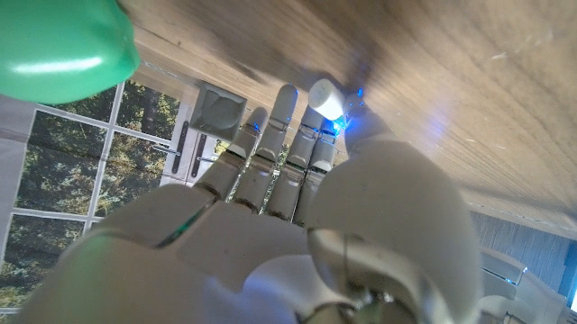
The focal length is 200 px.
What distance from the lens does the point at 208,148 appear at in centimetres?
53.4

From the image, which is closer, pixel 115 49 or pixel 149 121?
pixel 115 49

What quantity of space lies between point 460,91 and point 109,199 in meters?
0.62

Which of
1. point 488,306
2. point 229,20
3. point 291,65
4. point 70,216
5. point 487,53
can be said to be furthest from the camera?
point 70,216

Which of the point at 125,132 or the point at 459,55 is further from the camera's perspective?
the point at 125,132

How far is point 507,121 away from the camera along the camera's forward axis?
10.7cm

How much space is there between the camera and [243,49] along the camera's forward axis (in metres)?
0.13

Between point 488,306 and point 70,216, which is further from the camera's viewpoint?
point 70,216

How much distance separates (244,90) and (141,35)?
91 mm

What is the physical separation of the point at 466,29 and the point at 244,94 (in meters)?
0.20

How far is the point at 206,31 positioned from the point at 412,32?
0.363ft

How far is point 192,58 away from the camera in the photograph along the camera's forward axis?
0.17 meters

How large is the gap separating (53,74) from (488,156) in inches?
11.44

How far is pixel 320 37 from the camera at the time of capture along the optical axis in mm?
92

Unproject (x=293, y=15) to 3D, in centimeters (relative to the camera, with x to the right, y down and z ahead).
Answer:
(0.1, -6.0, 8.4)

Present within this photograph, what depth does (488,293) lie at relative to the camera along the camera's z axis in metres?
0.27

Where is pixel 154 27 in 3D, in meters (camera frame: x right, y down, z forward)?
(-0.096, -0.091, 0.140)

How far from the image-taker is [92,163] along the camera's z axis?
43.8 centimetres

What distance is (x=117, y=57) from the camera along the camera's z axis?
0.12m

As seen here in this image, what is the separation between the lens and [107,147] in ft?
1.47

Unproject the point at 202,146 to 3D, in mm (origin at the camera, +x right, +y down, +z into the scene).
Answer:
(-234, -56, 526)

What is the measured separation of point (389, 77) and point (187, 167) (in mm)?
524

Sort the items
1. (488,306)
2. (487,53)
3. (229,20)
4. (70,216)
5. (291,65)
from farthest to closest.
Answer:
(70,216) → (488,306) → (291,65) → (229,20) → (487,53)
